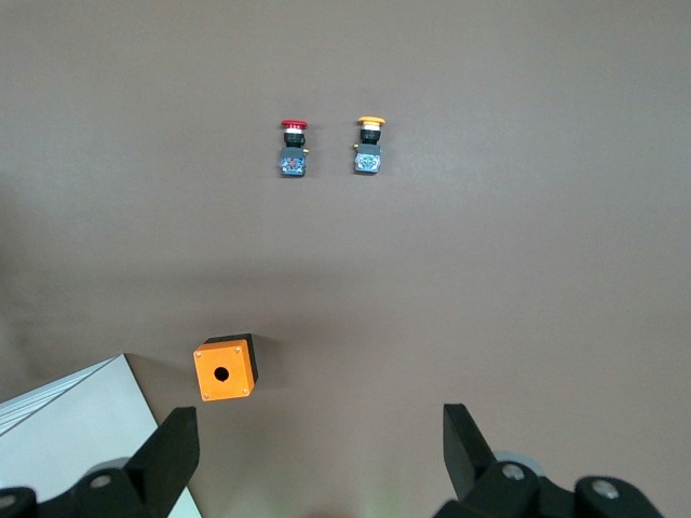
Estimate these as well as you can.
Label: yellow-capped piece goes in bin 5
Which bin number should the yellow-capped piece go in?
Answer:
It should go in bin 5.
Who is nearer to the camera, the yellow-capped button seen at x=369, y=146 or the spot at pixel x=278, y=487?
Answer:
The yellow-capped button seen at x=369, y=146.
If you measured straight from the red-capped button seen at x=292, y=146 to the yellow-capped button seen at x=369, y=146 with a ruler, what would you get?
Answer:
Around 4.4 inches.
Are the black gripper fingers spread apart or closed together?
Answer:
They are spread apart.
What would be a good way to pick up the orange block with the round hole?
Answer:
Grip it gently by two opposite sides and keep the fingers clear of the hole.
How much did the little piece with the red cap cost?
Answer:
I can't tell its price from a photo.
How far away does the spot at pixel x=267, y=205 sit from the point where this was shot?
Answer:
Around 25.0 inches.
